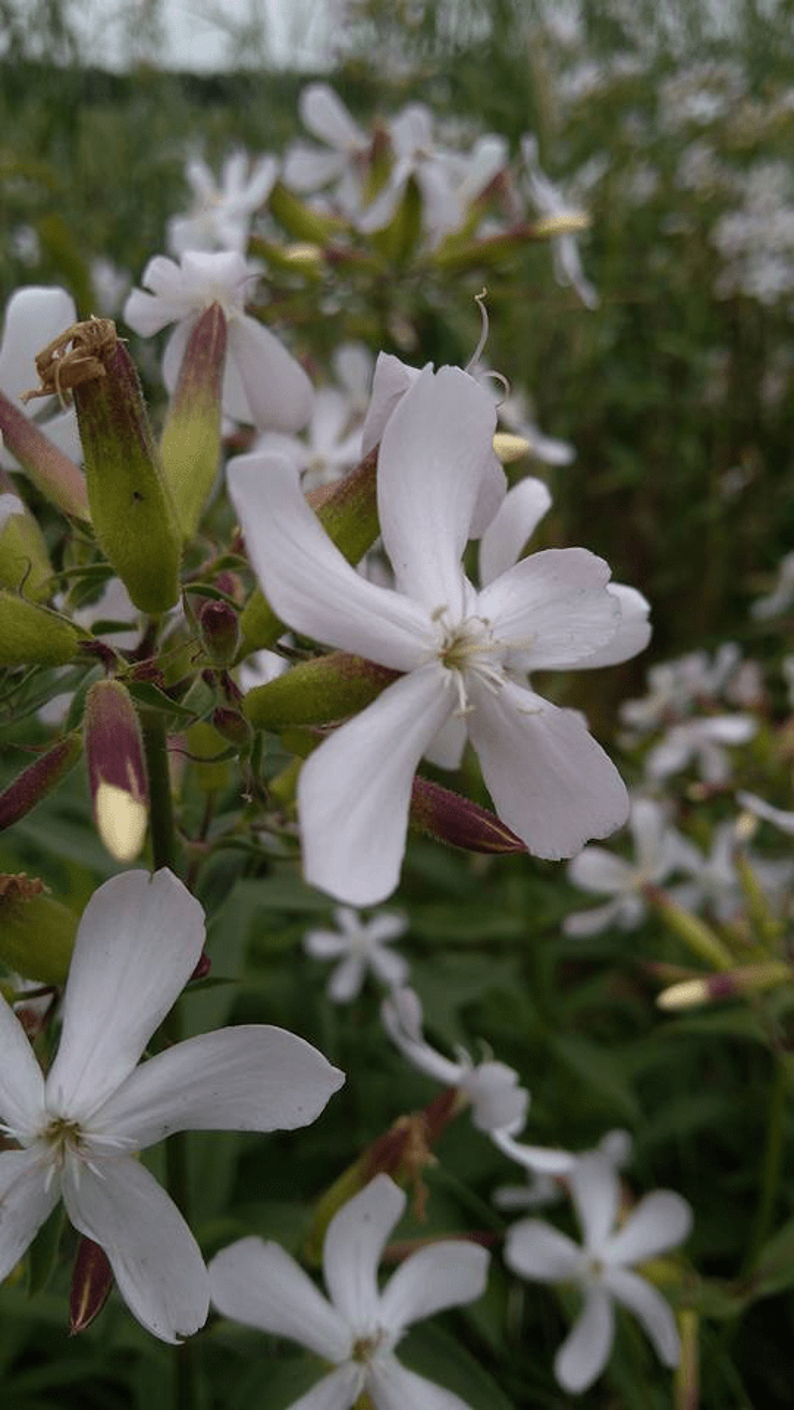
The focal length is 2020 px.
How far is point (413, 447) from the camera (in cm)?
14.4
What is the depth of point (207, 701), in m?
0.16
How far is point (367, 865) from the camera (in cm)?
13.4
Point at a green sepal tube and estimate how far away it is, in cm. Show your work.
Location: (128, 483)
Opposite edges: (102, 354), (157, 613)
Size in the image = √((157 - 102)² + (613 - 354)²) = 265 px
Physical size ≈ 2.0 cm
Depth = focal length × physical size / size in the image = 2020 × 2.0 / 265 = 15.2 cm
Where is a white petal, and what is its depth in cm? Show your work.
Location: (223, 1086)
Opposite edges: (97, 1112), (335, 1068)
Size in the image = √((335 - 97)² + (1112 - 1068)²) = 242 px
Physical size ≈ 1.8 cm
Depth = focal length × physical size / size in the image = 2020 × 1.8 / 242 = 15.0 cm
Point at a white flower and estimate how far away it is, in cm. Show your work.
Location: (436, 645)
Opposite edges: (392, 411), (529, 848)
Size in the image = √((529 - 392)² + (848 - 411)²) = 458 px
Physical size ≈ 3.3 cm
Depth = focal length × physical size / size in the image = 2020 × 3.3 / 458 = 14.6 cm
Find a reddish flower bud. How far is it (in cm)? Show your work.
Location: (116, 768)
Opposite edges: (106, 680), (126, 861)
Size in the image = √((126 - 106)² + (861 - 680)²) = 182 px
Physical size ≈ 1.3 cm
Depth = focal length × physical size / size in the image = 2020 × 1.3 / 182 = 14.4 cm
